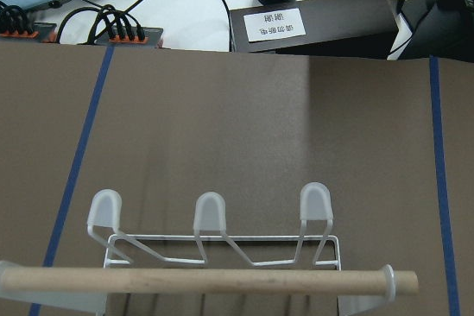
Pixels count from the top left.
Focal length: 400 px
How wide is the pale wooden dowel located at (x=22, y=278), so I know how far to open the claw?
1.2 cm.
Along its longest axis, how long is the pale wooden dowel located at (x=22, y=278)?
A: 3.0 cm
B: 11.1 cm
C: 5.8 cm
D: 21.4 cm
D
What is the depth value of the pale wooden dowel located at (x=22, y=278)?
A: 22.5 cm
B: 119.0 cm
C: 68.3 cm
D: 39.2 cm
A
